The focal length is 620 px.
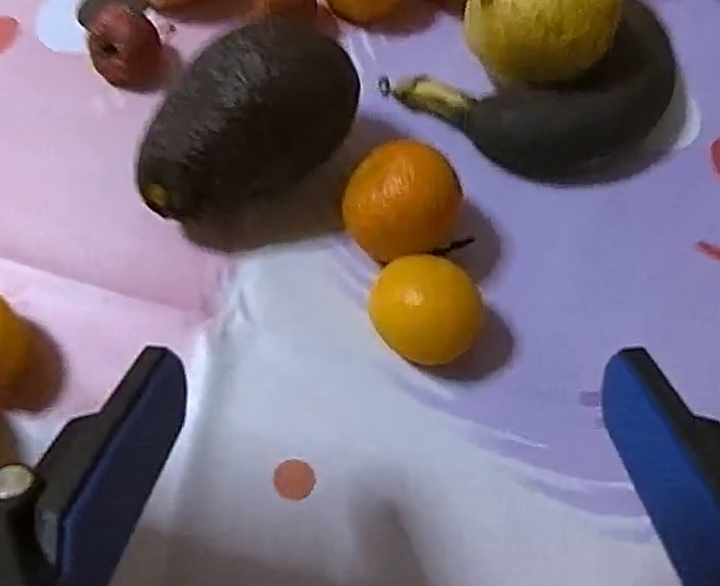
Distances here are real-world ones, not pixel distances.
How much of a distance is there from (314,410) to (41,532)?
0.121 meters

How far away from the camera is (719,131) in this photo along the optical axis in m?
0.244

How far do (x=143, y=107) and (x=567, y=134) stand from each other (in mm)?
168

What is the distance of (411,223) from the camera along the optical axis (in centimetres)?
18.5

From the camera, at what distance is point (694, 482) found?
0.079 meters

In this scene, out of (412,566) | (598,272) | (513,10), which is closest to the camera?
(412,566)

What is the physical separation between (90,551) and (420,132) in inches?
7.76

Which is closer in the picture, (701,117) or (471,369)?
(471,369)

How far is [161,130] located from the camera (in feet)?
0.605

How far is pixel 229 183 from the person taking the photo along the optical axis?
7.38 inches

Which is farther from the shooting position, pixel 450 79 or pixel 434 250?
pixel 450 79

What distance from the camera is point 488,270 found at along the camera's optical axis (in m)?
0.212

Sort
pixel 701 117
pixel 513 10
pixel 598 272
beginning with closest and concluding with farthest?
pixel 513 10 → pixel 598 272 → pixel 701 117

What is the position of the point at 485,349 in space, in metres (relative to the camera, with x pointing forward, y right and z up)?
(0.200, 0.041, -0.019)

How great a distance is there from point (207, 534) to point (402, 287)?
95 millimetres

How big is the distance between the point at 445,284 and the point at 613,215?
3.51 inches

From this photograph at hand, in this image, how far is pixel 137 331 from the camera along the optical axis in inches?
7.76

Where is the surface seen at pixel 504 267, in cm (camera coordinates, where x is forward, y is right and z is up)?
(21.3, 5.0, 0.8)

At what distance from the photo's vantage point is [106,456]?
0.086m

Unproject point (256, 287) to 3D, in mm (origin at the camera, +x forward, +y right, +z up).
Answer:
(206, -34, 1)

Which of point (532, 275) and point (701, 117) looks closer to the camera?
point (532, 275)

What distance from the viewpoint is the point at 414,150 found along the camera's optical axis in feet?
0.619
